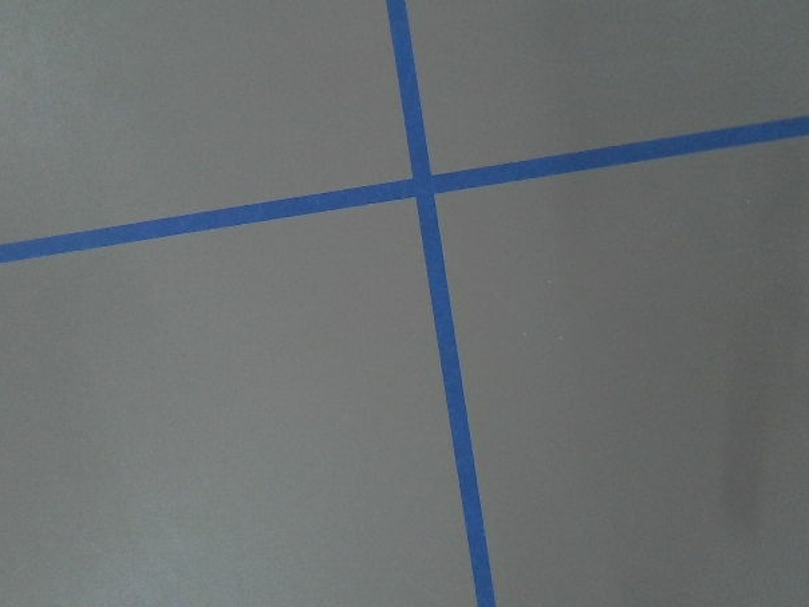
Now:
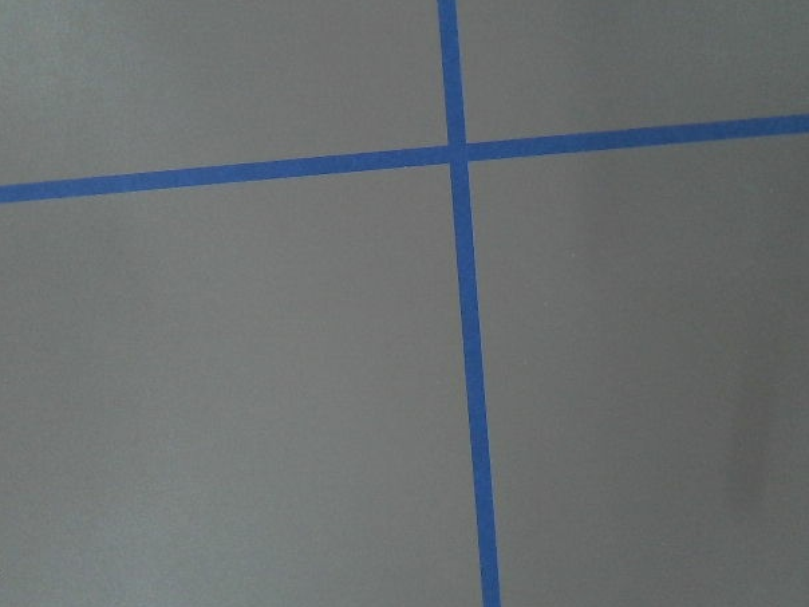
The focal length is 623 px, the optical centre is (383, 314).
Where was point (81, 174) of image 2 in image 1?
[42, 235]
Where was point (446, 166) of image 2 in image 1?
[413, 200]
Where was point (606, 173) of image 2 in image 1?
[577, 196]
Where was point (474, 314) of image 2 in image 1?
[453, 348]
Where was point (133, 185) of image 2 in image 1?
[96, 242]
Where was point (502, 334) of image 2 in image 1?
[483, 367]
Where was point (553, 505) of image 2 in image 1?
[547, 536]
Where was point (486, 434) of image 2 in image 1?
[474, 469]
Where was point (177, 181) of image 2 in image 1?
[140, 235]
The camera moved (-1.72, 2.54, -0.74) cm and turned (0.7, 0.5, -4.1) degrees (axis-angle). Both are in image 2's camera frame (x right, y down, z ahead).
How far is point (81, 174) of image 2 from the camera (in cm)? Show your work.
In image 1: (42, 235)
Lens distortion: small
Without the rotation = (42, 235) rotated by (-0.7, -0.5, 4.1) degrees = (42, 218)
Shift in y = 218 − 174 = 44 px
Pixels from centre = 218 − 314 = -96 px
Depth = (focal length × move down − pixels from centre × move ahead) / shift = (623 × 2.54 − (-96) × (-0.74)) / 44 = (1582.42 − 71.04) / 44 = 1511.38 / 44 = 34.3 cm
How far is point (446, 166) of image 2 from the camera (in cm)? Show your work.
In image 1: (413, 200)
Lens distortion: small
Without the rotation = (413, 200) rotated by (-0.7, -0.5, 4.1) degrees = (415, 210)
Shift in y = 210 − 166 = 44 px
Pixels from centre = 210 − 314 = -104 px
Depth = (focal length × move down − pixels from centre × move ahead) / shift = (623 × 2.54 − (-104) × (-0.74)) / 44 = (1582.42 − 76.96) / 44 = 1505.46 / 44 = 34.2 cm
